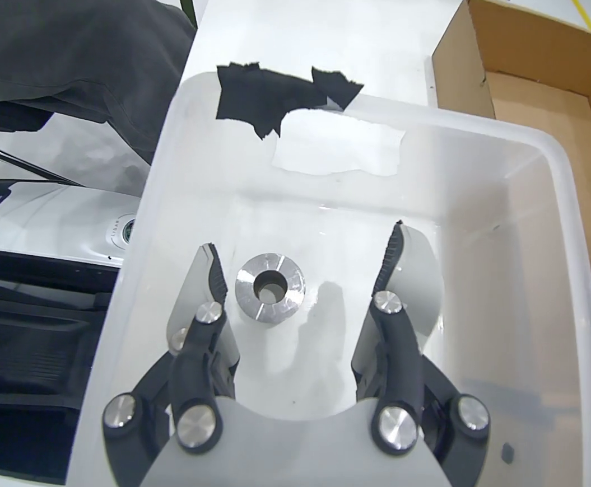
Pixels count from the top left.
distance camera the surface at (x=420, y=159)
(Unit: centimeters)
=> about 15.3 centimeters
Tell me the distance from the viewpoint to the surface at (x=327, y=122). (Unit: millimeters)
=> about 138 millimeters
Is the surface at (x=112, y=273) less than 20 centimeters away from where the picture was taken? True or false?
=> false
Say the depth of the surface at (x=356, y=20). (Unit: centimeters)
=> about 28.7 centimeters
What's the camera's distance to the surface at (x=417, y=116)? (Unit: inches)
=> about 5.0 inches
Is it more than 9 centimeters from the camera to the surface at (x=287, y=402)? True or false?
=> true
